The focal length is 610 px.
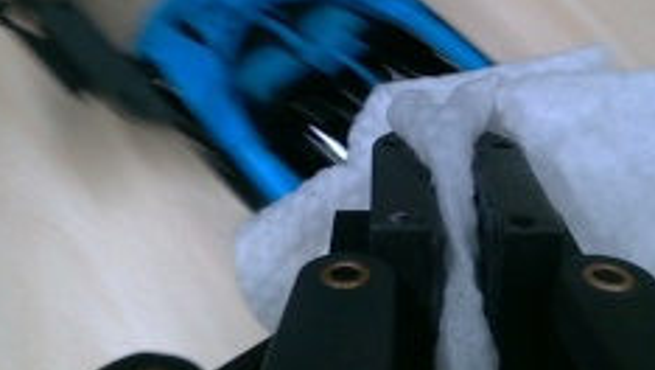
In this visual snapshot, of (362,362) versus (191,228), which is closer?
(362,362)

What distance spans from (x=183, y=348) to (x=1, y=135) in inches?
3.11

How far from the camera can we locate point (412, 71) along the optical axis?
144mm

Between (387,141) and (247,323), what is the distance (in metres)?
0.067

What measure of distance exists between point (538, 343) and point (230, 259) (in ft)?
0.296

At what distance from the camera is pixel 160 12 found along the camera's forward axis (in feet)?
0.534

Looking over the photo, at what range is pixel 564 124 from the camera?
0.389ft

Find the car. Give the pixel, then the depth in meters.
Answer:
(278, 60), 0.150 meters

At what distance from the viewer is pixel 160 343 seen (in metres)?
0.144

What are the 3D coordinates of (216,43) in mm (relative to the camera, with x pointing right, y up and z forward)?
(-27, 36, 153)

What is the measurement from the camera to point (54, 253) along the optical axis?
0.155 metres

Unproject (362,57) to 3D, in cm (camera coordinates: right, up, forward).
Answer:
(0.9, 3.1, 14.8)

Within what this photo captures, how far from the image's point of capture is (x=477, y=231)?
3.30 inches

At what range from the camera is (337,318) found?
0.207 ft

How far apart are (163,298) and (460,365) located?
3.64 inches

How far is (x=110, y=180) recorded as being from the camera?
162 mm

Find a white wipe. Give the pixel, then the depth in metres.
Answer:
(653, 203), 0.117 metres

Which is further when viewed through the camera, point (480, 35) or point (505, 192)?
point (480, 35)
